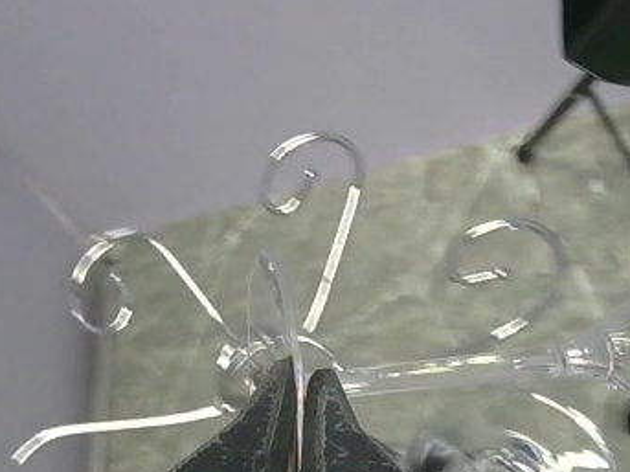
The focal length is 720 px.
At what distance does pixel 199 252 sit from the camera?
0.779 meters

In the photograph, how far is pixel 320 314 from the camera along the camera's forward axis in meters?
0.674

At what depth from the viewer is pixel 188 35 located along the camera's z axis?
63.4cm

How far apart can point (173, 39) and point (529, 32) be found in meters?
0.313

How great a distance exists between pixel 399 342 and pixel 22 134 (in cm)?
41.5

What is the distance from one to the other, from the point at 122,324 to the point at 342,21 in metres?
0.369

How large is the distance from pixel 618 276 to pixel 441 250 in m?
0.161

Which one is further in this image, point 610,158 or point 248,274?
point 248,274

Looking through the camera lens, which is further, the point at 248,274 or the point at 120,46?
the point at 248,274

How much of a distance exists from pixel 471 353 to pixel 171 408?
289 millimetres

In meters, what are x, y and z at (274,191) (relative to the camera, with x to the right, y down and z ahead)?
(-0.043, -0.046, 0.782)

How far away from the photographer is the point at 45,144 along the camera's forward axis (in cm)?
72.6

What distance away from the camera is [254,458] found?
3.64 inches

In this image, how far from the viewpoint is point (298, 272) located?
2.381 feet

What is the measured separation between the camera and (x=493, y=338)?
0.619m

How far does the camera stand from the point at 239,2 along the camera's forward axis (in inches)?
24.01

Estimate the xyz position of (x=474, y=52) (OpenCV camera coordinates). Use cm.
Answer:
(14.5, -16.5, 66.2)

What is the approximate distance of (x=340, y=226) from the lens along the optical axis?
0.724 metres

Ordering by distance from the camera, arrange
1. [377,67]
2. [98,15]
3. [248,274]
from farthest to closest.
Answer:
[248,274] > [377,67] > [98,15]

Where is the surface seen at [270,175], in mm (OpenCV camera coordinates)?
(-45, -61, 755)

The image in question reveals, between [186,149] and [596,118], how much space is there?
0.411 meters

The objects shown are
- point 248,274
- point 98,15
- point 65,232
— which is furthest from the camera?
point 65,232
